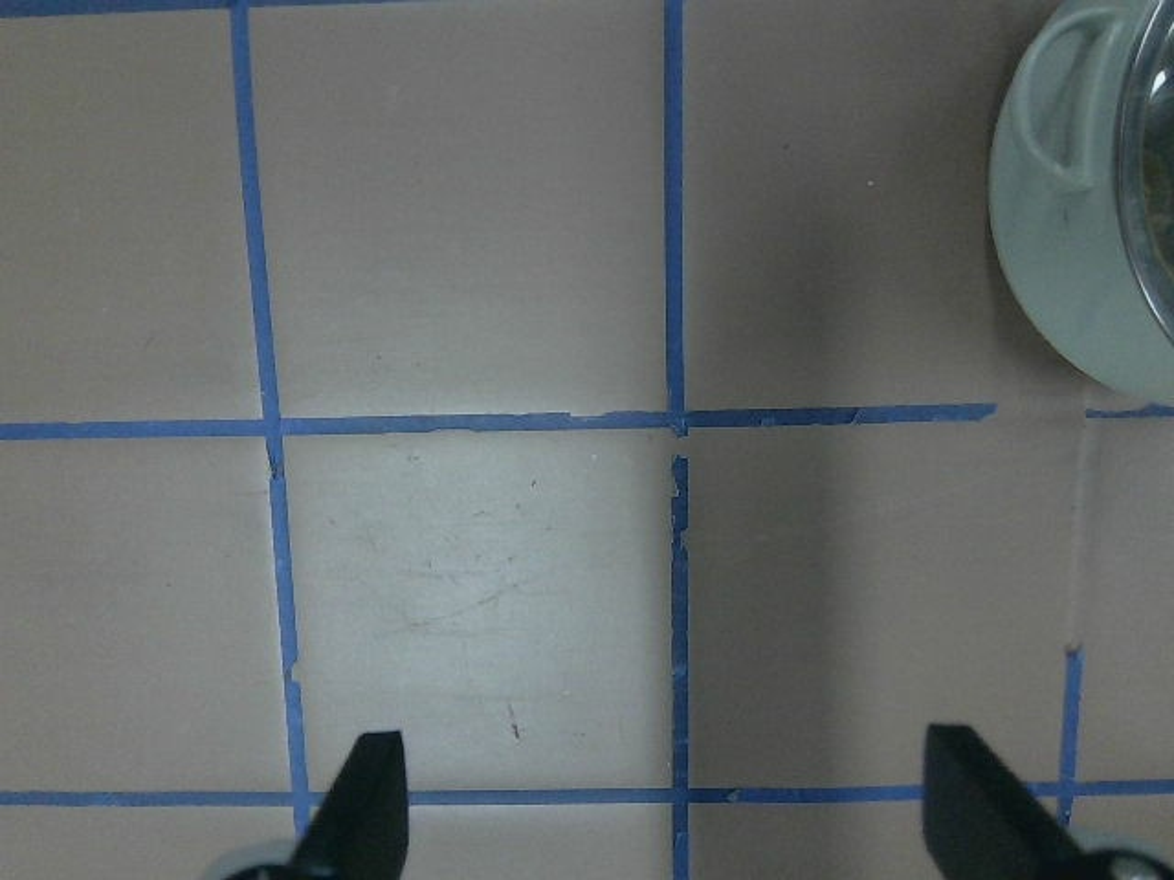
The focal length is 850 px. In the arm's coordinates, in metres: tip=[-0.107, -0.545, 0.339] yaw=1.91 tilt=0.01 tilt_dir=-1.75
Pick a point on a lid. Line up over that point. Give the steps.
Lid: at (1147, 99)
Where the gripper would land: (623, 478)
Gap right in the image ≈ 0.212 m
Gap up in the image ≈ 0.172 m
Image right, in the arm's axes = (cos(yaw), sin(yaw)) = (cos(1.91), sin(1.91)) = (-0.333, 0.943)
Image up, in the arm's axes = (-sin(yaw), cos(yaw)) = (-0.943, -0.333)
Move = gap right × image right + gap up × image up = 0.212 × (-0.333, 0.943) + 0.172 × (-0.943, -0.333) = (-0.233, 0.143) m
Goal = tip + move = (-0.107, -0.545) + (-0.233, 0.143) = (-0.340, -0.402) m
Length of the move = √((-0.233)² + 0.143²) = 0.273 m
Lined up before the move (within 0.02 m)? 0.273 ≥ 0.02, so no
